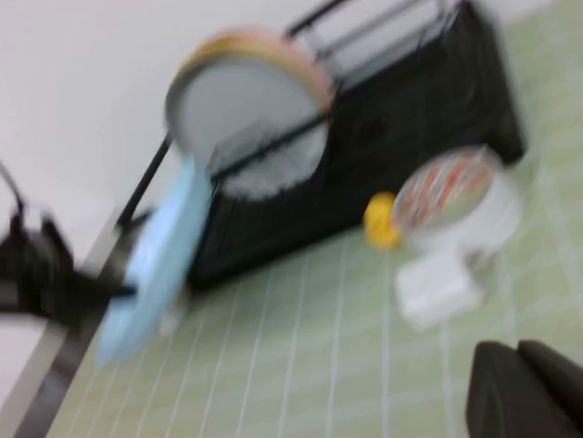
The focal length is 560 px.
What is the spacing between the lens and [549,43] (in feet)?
1.848

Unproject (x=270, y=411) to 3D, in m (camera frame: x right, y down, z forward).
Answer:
(-0.017, 0.155, 0.450)

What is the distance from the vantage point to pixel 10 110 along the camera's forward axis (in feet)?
2.901

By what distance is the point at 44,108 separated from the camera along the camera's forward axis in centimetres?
87.2

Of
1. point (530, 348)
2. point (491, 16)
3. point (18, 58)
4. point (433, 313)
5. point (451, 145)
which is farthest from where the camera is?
point (18, 58)

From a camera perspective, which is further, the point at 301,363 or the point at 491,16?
the point at 491,16

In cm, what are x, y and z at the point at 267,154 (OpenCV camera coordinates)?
(-2.8, -7.4, 64.2)

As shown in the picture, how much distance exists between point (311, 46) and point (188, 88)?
0.617 ft

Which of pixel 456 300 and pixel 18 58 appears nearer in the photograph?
pixel 456 300

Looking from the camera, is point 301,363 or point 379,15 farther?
point 379,15

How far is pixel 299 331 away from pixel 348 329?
53mm

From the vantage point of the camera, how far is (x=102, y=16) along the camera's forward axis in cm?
75.0

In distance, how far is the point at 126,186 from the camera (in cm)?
96.9

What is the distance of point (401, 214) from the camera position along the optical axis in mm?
479

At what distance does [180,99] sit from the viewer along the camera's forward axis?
2.141 ft

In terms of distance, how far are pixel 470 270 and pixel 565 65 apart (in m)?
0.240

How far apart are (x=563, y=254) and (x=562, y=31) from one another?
0.295 m

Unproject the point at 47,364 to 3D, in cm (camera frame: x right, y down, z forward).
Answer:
(-34.1, 20.4, 78.8)

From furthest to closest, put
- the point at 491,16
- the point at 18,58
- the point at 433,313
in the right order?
the point at 18,58, the point at 491,16, the point at 433,313

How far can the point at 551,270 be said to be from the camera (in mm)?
372

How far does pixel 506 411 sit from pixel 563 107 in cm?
47.0

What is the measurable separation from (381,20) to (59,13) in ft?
1.385

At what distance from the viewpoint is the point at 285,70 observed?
602 mm
